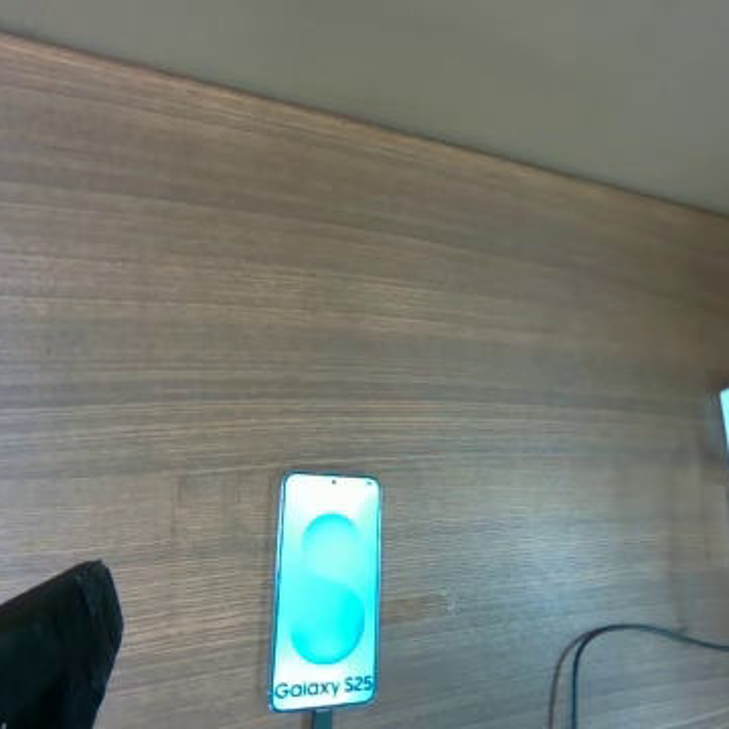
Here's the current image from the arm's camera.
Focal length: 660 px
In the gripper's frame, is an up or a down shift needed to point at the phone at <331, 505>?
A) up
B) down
B
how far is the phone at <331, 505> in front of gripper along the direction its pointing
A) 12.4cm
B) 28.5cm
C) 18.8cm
B
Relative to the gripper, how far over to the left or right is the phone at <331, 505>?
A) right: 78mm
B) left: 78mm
B
